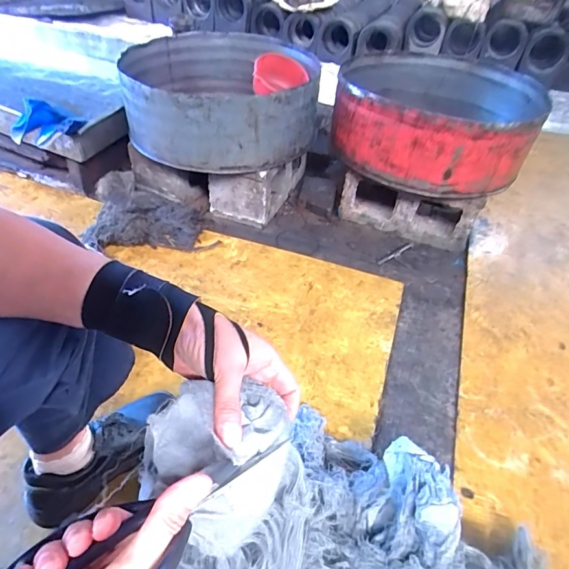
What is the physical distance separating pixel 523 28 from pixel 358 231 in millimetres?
1894

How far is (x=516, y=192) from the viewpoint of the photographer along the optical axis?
1417 millimetres

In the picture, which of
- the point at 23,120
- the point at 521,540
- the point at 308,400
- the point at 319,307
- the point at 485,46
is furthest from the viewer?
the point at 485,46

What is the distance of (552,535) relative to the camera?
671 mm

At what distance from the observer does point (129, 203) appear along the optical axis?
123.6cm

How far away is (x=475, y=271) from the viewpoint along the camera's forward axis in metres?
1.108

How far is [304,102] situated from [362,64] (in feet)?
1.403

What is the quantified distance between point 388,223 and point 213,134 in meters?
0.552

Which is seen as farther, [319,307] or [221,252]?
[221,252]

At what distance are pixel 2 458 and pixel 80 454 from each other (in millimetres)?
202

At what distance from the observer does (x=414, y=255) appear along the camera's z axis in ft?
3.779

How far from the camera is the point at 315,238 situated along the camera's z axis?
1189 millimetres

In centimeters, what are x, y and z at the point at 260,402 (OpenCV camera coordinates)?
(-2.0, 9.7, 33.8)

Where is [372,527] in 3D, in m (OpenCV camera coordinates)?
(0.118, 0.326, 0.550)

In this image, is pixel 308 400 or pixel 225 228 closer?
pixel 308 400

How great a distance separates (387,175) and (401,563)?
2.746ft

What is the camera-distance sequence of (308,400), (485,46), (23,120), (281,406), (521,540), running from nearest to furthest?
(281,406) < (521,540) < (308,400) < (23,120) < (485,46)

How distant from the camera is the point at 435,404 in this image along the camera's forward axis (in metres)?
0.827

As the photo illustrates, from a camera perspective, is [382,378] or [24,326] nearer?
[24,326]

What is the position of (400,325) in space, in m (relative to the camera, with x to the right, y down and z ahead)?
(0.273, 0.097, 0.969)

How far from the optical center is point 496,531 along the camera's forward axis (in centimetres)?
66.7

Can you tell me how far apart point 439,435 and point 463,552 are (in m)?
0.286

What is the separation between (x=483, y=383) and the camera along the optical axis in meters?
0.861
